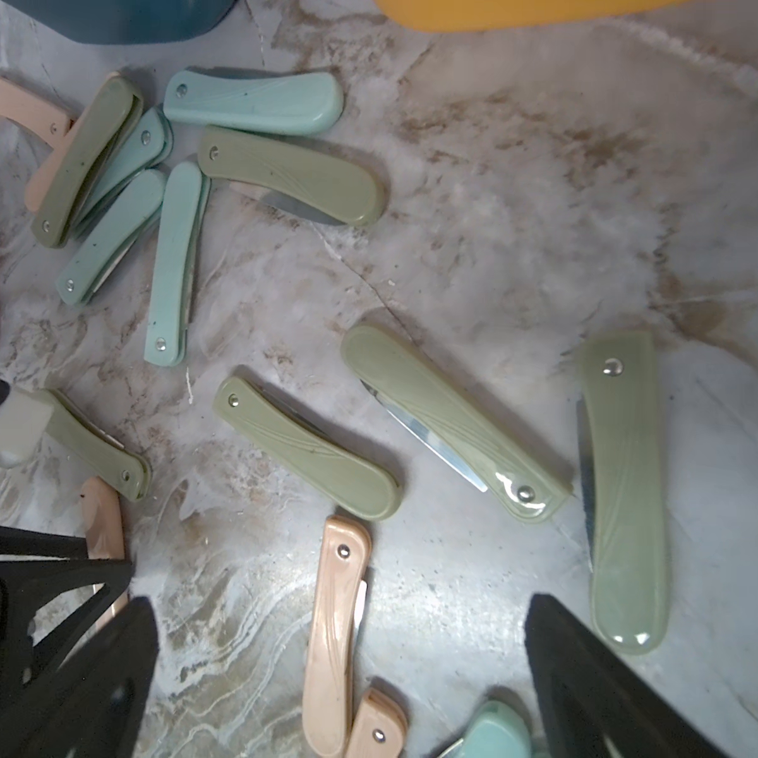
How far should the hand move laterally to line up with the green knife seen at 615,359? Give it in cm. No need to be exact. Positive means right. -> +9
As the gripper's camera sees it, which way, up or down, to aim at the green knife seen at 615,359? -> up
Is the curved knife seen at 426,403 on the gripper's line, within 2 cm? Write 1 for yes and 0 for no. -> 0
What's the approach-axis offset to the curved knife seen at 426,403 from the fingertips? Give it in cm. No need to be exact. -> 8
